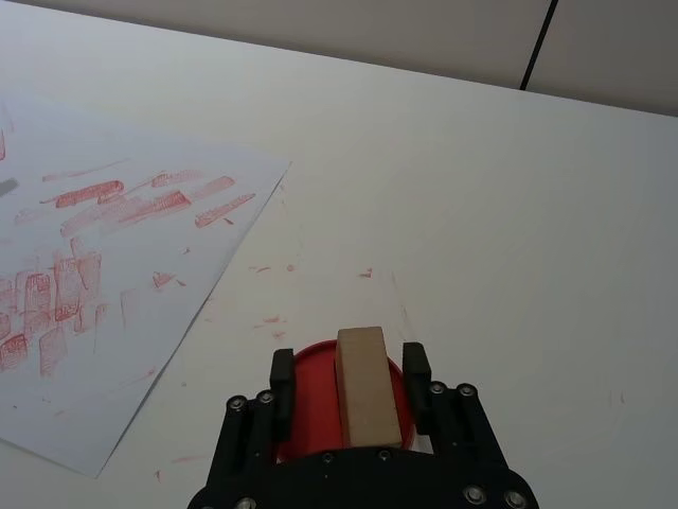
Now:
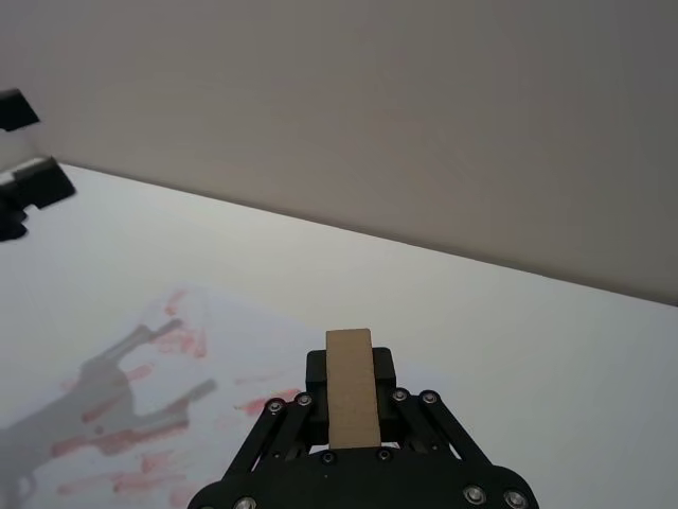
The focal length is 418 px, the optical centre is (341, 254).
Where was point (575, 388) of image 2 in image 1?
[412, 162]
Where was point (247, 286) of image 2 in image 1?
[62, 94]
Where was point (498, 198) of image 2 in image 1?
out of view
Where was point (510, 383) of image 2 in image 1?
[350, 162]
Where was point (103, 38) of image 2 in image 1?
out of view
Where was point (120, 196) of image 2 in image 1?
out of view
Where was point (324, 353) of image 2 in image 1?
on the gripper
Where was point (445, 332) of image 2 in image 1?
[288, 123]
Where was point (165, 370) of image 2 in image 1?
out of view
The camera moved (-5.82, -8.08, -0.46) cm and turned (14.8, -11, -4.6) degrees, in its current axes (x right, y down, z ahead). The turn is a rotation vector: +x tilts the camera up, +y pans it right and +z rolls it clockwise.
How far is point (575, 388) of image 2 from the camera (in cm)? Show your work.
In image 1: (412, 162)
Lens distortion: small
With the camera's turn undone = (412, 162) rotated by (-14.8, 11, 4.6) degrees = (499, 279)
Disparity in y = 279 - 388 = -109 px
Pixels from centre = 279 - 254 = 25 px
Depth = (focal length * move down - pixels from centre * move ahead) / disparity = (418 * (-8.08) - 25 * (-0.46)) / (-109) = (-3377.44 - (-11.5)) / (-109) = -3365.94 / (-109) = 30.9 cm
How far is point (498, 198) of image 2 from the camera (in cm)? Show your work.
In image 1: out of view, so can't triangulate
Estimated depth ~ 39.2 cm
